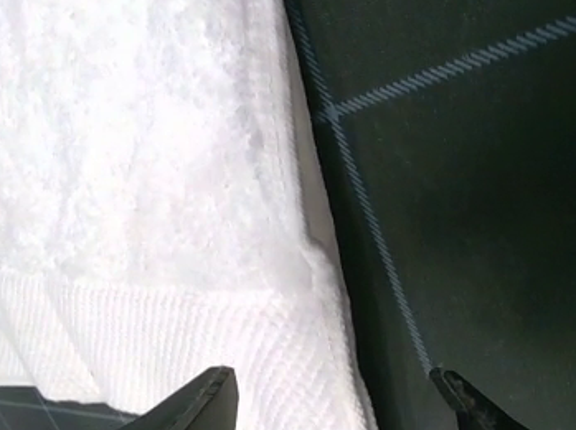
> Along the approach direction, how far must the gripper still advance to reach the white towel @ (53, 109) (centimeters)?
9.9 cm
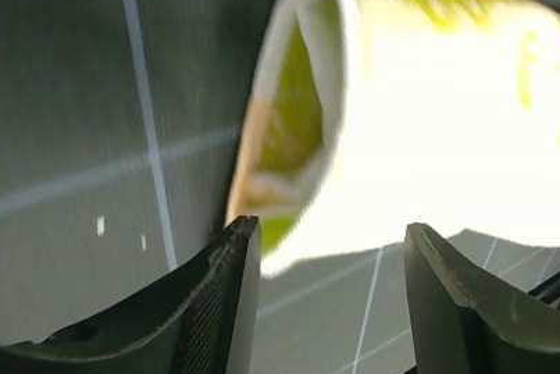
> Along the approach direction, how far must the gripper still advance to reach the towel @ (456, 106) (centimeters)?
5.3 cm
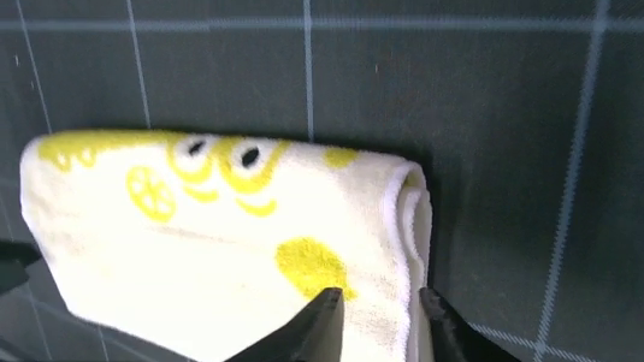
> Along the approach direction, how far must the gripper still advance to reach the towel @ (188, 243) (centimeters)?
6.6 cm
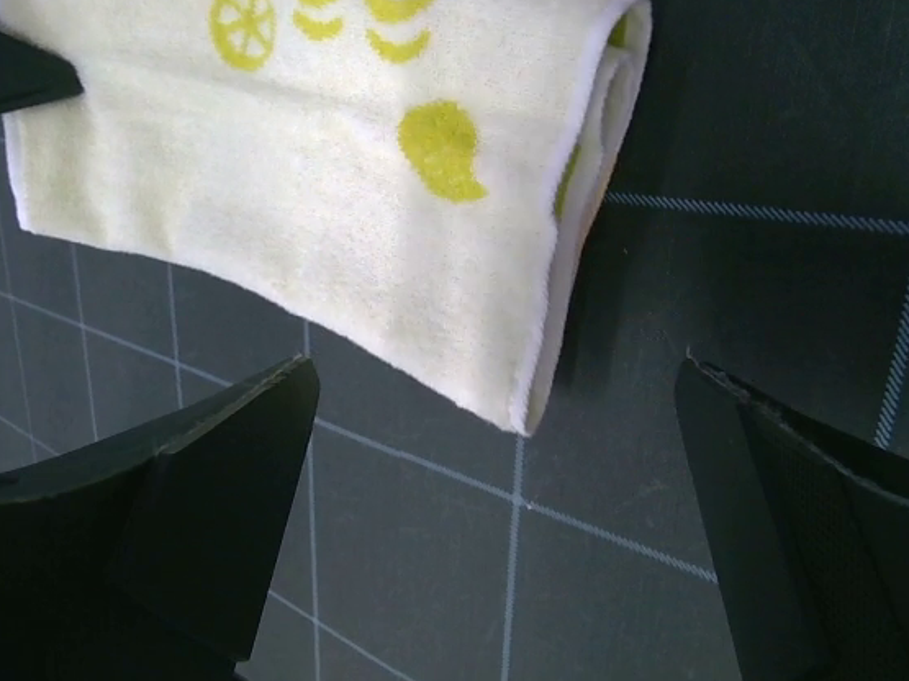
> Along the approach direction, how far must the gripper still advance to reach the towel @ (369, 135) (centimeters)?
8.4 cm
